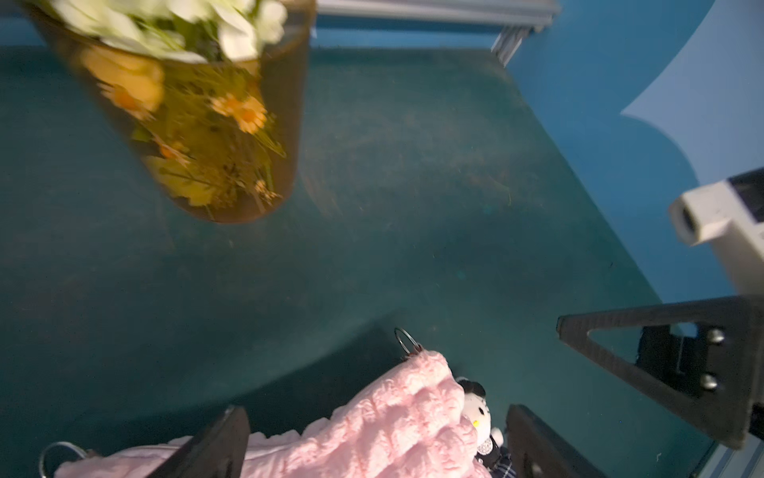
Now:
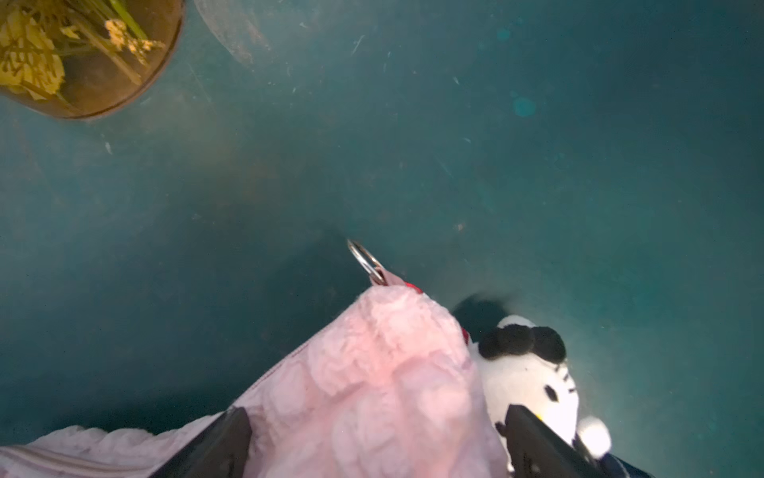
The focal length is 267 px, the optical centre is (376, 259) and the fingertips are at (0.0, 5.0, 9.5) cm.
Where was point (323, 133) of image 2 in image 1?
[368, 266]
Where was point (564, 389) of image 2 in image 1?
[485, 410]
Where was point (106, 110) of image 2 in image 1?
[234, 222]
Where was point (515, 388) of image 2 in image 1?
[467, 407]
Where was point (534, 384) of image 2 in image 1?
[475, 406]
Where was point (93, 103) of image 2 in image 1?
[228, 216]
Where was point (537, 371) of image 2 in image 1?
[475, 401]
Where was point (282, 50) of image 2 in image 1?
[348, 217]
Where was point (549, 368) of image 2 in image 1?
[479, 400]
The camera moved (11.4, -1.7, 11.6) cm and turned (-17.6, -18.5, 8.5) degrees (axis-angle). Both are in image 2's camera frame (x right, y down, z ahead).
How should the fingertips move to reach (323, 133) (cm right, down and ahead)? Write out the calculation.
In image 1: (368, 266)
Lens distortion: small
With the camera's turn undone = (368, 266) rotated by (17.6, 18.5, -8.5) degrees = (453, 174)
Shift in x = 453 - 323 = 130 px
Pixels from centre = 453 - 376 = 77 px
Depth = (focal length × move right - pixels from centre × move ahead) / shift = (267 × 11.4 - 77 × 11.6) / 130 = (3043.8 - 893.2) / 130 = 2150.6 / 130 = 16.5 cm
Right of the camera ≈ -3.3 cm
Down from the camera ≈ -7.3 cm
From the fingertips = (right, down, depth) - fingertips = (-3.3, -7.3, 16.5) - (0.0, 5.0, 9.5) = (-3.3, -12.3, 7.0) cm
Between the fingers? no
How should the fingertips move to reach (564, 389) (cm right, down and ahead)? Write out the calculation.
In image 1: (485, 410)
Lens distortion: small, but non-square pixels can throw off triangulation
Estimated depth ≈ 11.4 cm
Right of the camera ≈ 8.0 cm
Down from the camera ≈ 5.2 cm
From the fingertips = (right, down, depth) - fingertips = (8.0, 5.2, 11.4) - (0.0, 5.0, 9.5) = (8.0, 0.2, 1.9) cm
Between the fingers? no
